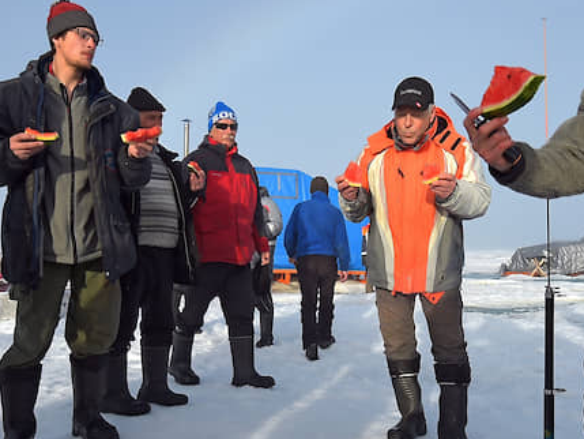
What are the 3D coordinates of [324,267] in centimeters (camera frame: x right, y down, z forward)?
(43, 62, 777)

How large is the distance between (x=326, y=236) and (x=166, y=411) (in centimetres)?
378

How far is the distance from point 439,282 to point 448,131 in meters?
0.99

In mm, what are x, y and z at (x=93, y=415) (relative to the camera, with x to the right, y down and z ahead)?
(-1174, 1166, 3755)

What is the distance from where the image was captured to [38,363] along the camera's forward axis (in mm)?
3613

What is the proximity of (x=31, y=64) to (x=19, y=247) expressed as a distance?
3.64 ft

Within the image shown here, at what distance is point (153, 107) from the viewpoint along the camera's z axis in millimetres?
5217

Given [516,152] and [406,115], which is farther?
[406,115]

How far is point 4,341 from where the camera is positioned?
7641 millimetres

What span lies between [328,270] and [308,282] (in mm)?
314

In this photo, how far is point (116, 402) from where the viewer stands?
4.49 m

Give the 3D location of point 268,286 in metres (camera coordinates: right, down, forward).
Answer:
(-0.29, 0.88, 8.00)

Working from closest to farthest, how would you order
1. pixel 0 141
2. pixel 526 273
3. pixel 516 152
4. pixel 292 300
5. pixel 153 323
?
pixel 516 152 → pixel 0 141 → pixel 153 323 → pixel 292 300 → pixel 526 273

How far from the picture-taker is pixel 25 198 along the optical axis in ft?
11.4

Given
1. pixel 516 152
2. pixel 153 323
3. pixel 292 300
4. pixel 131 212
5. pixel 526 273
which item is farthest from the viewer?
pixel 526 273

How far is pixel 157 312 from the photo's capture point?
4.90 m

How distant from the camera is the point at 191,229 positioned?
201 inches

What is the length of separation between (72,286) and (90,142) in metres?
0.86

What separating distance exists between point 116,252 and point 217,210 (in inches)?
75.9

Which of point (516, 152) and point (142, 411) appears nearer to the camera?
point (516, 152)

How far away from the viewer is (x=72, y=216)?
3562mm

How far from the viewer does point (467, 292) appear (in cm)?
1583
